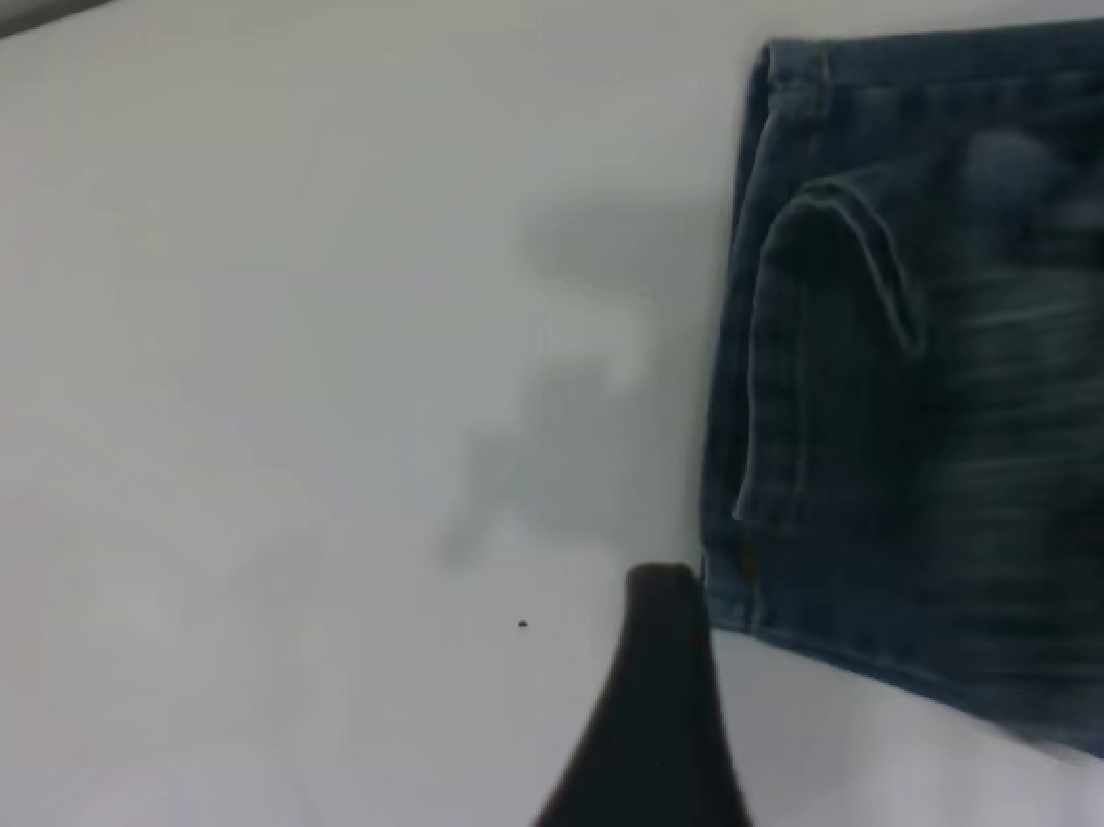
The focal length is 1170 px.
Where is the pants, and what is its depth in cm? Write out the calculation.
Location: (937, 386)
Edges: (924, 35), (924, 695)
Span in the image = 695 − 35 = 660 px
Physical span ≈ 20.1 cm
Depth = focal length × physical span / span in the image = 1170 × 20.1 / 660 = 35.6 cm
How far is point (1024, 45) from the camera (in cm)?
36.2
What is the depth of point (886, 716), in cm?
35.1
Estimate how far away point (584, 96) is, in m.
0.377
